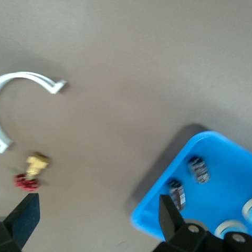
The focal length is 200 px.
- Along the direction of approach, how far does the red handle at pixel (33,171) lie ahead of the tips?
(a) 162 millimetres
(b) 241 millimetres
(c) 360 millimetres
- (b)
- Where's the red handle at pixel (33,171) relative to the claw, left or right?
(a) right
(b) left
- (b)
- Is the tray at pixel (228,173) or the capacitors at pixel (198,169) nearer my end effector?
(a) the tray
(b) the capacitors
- (b)
